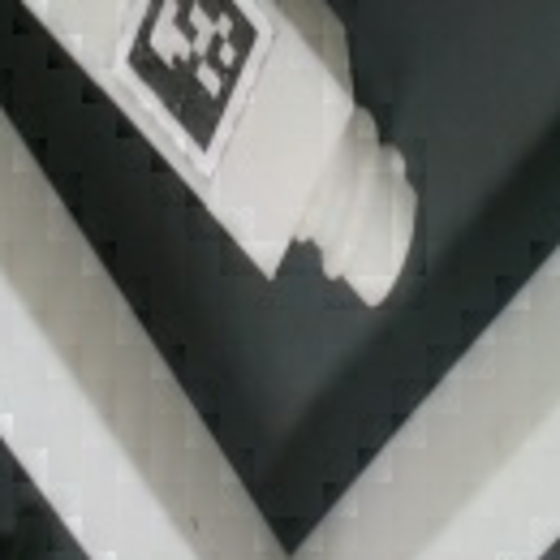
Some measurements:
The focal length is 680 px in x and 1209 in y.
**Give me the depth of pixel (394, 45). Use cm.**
16.7

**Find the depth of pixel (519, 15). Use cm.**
16.5

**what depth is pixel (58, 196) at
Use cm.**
17.8

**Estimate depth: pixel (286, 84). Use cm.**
14.0

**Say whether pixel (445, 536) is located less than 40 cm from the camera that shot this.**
Yep.

